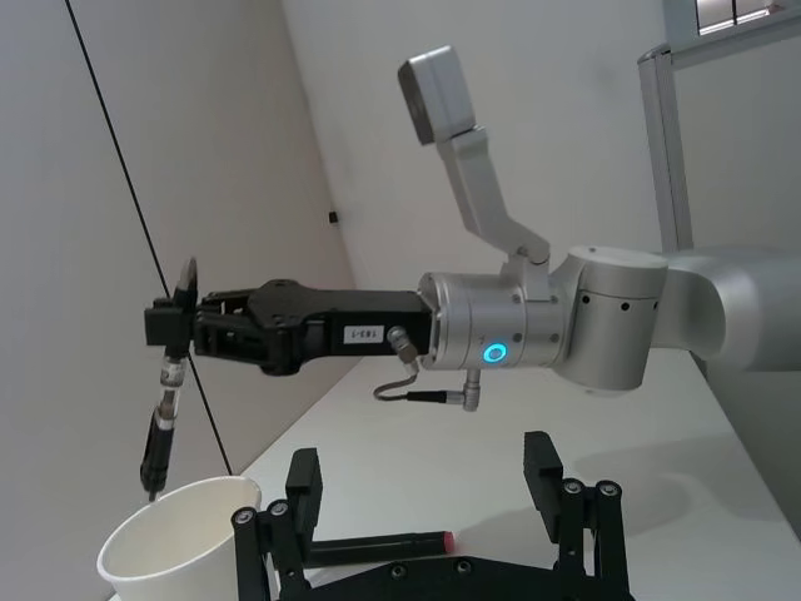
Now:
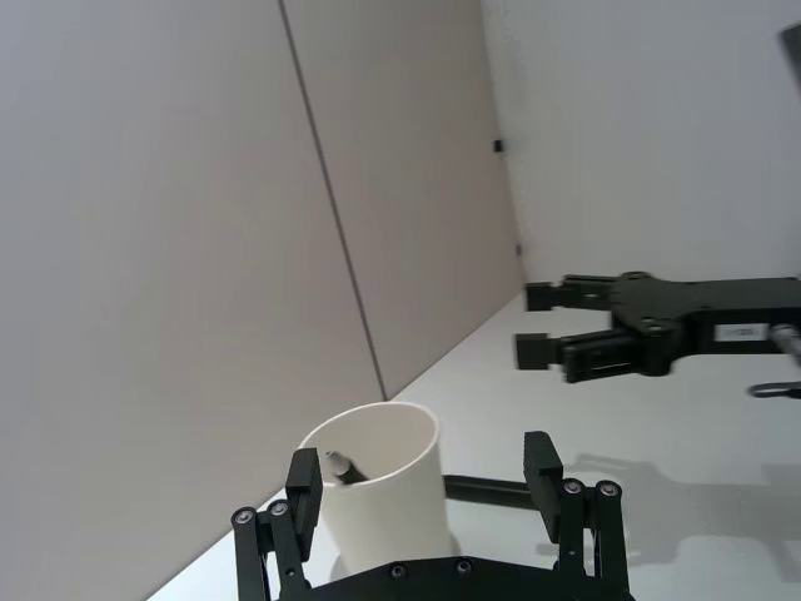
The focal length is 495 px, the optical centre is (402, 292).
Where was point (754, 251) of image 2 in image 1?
hidden
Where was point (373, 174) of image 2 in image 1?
[204, 249]
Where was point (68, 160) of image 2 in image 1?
out of view
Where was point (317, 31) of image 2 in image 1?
[136, 111]
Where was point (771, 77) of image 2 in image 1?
[545, 161]
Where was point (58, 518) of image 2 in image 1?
out of view
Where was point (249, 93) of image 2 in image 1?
[58, 170]
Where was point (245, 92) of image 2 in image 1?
[53, 169]
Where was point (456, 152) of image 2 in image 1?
[291, 224]
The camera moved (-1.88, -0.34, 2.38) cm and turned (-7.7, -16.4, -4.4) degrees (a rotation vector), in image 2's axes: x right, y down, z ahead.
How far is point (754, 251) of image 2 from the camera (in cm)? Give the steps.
In image 1: hidden, so can't triangulate
Depth ≈ 66.3 cm
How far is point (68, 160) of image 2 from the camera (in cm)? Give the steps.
In image 1: out of view, so can't triangulate
Depth ≈ 32.2 cm
